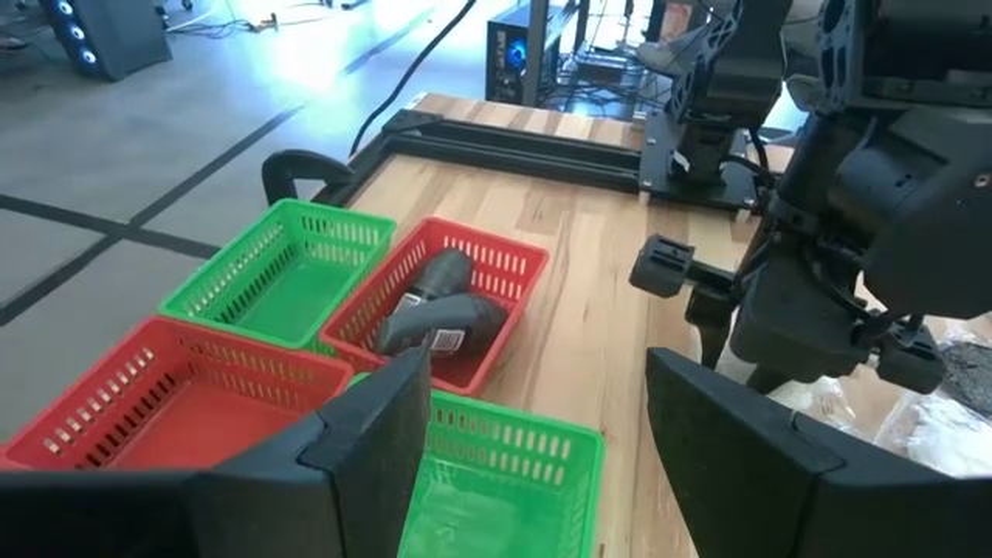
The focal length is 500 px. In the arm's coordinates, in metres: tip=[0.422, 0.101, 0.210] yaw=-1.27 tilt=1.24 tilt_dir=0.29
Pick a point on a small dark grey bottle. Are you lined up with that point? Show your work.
Small dark grey bottle: pixel (439, 315)
Spot straight below the gripper: below the picture
Gap right in the picture ≈ -0.048 m
Gap up in the picture ≈ 0.172 m
Picture right, in the arm's axes = (cos(yaw), sin(yaw)) = (cos(-1.27), sin(-1.27)) = (0.296, -0.955)
Picture up, in the arm's axes = (-sin(yaw), cos(yaw)) = (0.955, 0.296)
Move = gap right * picture right + gap up * picture up = -0.048 * (0.296, -0.955) + 0.172 * (0.955, 0.296) = (0.150, 0.097) m
Goal = tip + move = (0.422, 0.101) + (0.150, 0.097) = (0.572, 0.198) m
Length of the move = sqrt(0.150^2 + 0.097^2) = 0.179 m
Lined up (within 0.02 m)? 0.179 >= 0.02, so no
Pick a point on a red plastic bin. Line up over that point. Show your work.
Red plastic bin: pixel (504, 267)
Spot straight below the gripper: below the picture
Gap right in the picture ≈ -0.003 m
Gap up in the picture ≈ 0.261 m
Picture right, in the arm's axes = (cos(yaw), sin(yaw)) = (cos(-1.27), sin(-1.27)) = (0.296, -0.955)
Picture up, in the arm's axes = (-sin(yaw), cos(yaw)) = (0.955, 0.296)
Move = gap right * picture right + gap up * picture up = -0.003 * (0.296, -0.955) + 0.261 * (0.955, 0.296) = (0.248, 0.080) m
Goal = tip + move = (0.422, 0.101) + (0.248, 0.080) = (0.670, 0.181) m
Length of the move = sqrt(0.248^2 + 0.080^2) = 0.261 m
Already lined up (within 0.02 m)? 0.261 >= 0.02, so no
